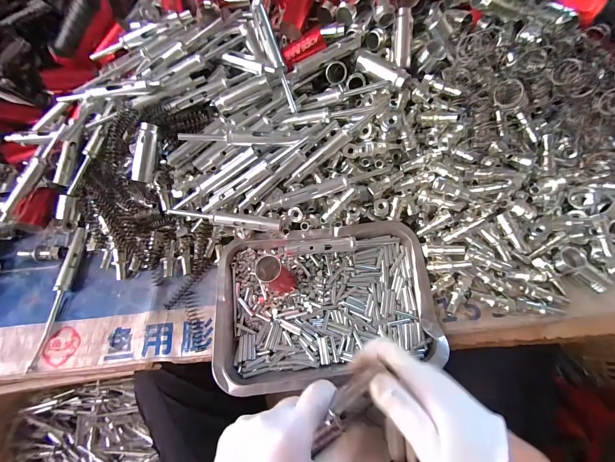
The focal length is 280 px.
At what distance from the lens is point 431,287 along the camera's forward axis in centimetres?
34.4

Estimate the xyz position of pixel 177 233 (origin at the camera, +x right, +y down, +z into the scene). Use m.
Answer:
(-0.177, 0.003, 0.380)

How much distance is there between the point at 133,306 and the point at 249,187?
215 millimetres

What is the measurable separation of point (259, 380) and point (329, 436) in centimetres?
10.3

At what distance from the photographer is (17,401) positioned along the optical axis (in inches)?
27.45

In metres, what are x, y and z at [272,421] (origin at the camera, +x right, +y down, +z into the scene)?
(-0.027, 0.147, 0.215)

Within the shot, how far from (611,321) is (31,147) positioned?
31.60 inches

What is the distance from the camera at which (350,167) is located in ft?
1.158

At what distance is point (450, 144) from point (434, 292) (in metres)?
0.183

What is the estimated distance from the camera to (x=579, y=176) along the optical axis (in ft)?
1.164

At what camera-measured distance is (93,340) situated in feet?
1.128

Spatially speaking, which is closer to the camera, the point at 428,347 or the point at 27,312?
the point at 428,347

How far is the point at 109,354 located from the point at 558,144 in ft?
2.001

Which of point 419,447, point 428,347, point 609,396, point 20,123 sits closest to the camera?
point 419,447

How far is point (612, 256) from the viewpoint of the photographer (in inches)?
13.65

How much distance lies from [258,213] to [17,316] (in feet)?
1.121

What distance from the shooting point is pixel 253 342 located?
328mm

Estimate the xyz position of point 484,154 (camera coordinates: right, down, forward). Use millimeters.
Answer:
(227, -98, 358)

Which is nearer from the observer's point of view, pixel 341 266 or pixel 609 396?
pixel 341 266

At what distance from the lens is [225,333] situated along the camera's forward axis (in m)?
0.317

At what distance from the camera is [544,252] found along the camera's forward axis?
357 millimetres

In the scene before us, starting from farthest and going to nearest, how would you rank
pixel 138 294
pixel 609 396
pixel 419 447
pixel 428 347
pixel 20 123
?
pixel 609 396
pixel 20 123
pixel 138 294
pixel 428 347
pixel 419 447

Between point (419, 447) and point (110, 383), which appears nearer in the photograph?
point (419, 447)
